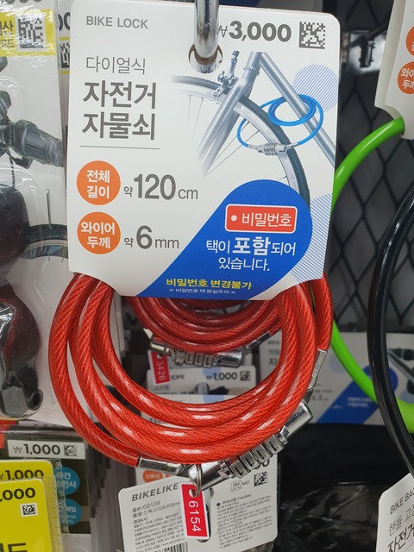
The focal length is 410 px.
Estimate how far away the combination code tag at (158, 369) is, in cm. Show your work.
Edges: (155, 351), (160, 385)
Actual span ≈ 2.1 cm
Span in pixels = √((160 - 155)² + (385 - 351)²) = 34 px
Distance = focal length × actual span / span in pixels = 410 × 2.1 / 34 = 25.3 cm
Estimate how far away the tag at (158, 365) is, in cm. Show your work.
Edges: (155, 351), (160, 385)
Actual span ≈ 2.1 cm
Span in pixels = √((160 - 155)² + (385 - 351)²) = 34 px
Distance = focal length × actual span / span in pixels = 410 × 2.1 / 34 = 25.3 cm
